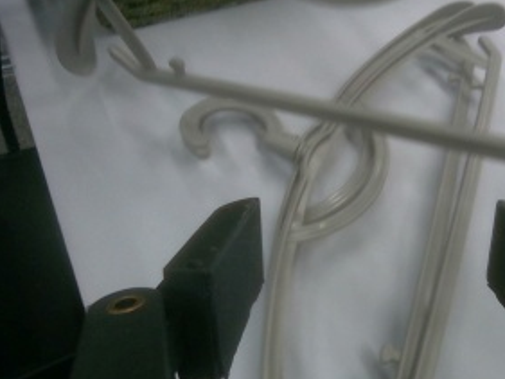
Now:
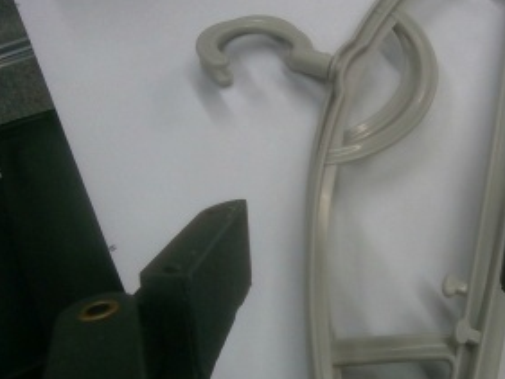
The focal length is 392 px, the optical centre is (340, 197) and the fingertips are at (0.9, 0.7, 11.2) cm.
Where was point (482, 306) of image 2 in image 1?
[411, 373]
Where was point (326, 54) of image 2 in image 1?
[295, 135]
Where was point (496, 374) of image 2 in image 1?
out of view
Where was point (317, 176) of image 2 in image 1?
[278, 251]
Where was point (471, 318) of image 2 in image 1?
out of view
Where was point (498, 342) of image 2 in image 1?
out of view
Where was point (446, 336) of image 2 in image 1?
out of view
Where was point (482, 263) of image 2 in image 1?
[414, 331]
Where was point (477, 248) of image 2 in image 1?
[411, 320]
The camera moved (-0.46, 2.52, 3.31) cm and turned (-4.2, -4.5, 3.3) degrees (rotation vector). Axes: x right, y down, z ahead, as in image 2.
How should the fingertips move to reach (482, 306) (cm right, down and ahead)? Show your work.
Match in image 1: (411, 373)
Lens distortion: small
With the camera's turn undone = (411, 373) rotated by (4.2, 4.5, -3.3) degrees = (450, 337)
Parallax in x = 450 − 482 = -32 px
Pixels from centre = 450 − 340 = 110 px
Depth = (focal length × move right − pixels from centre × move ahead) ÷ parallax = (392 × (-0.46) − 110 × 3.31) ÷ (-32) = (-180.32 − 364.1) ÷ (-32) = -544.42 ÷ (-32) = 17.0 cm
Right of the camera = (x − centre x) × depth ÷ focal length = (482 − 340) × 17.0 ÷ 392 = 6.2 cm
Down from the camera = (y − centre y) × depth ÷ focal length = (306 − 197) × 17.0 ÷ 392 = 4.7 cm
From the fingertips = (right, down, depth) − fingertips = (6.2, 4.7, 17.0) − (0.9, 0.7, 11.2) = (5.3, 4.0, 5.8) cm
Between the fingers? no
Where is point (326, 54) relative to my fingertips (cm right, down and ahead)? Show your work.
Match in image 1: (295, 135)
Lens distortion: small
With the camera's turn undone = (295, 135) rotated by (4.2, 4.5, -3.3) degrees = (321, 107)
Parallax in y = 107 − 54 = 53 px
Pixels from centre = 107 − 197 = -90 px
Depth = (focal length × move down − pixels from centre × move ahead) ÷ parallax = (392 × 2.52 − (-90) × 3.31) ÷ 53 = (987.84 − (-297.9)) ÷ 53 = 1285.74 ÷ 53 = 24.3 cm
Right of the camera = (x − centre x) × depth ÷ focal length = (326 − 340) × 24.3 ÷ 392 = -0.9 cm
Down from the camera = (y − centre y) × depth ÷ focal length = (54 − 197) × 24.3 ÷ 392 = -8.9 cm
From the fingertips = (right, down, depth) − fingertips = (-0.9, -8.9, 24.3) − (0.9, 0.7, 11.2) = (-1.8, -9.6, 13.1) cm
Between the fingers? no
